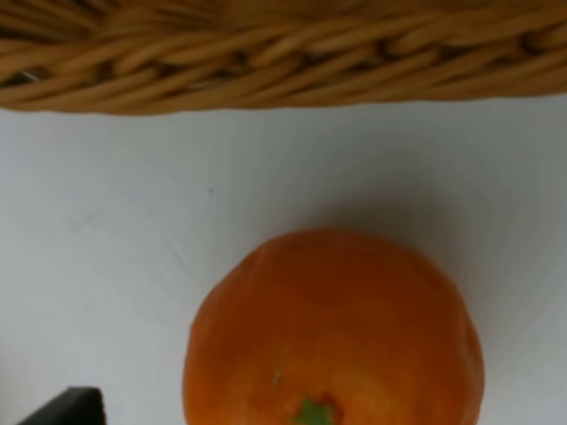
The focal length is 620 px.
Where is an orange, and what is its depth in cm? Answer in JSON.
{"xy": [332, 366], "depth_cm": 13.6}
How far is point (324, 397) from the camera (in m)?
0.138
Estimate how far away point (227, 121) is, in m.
0.180
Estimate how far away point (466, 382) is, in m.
0.145
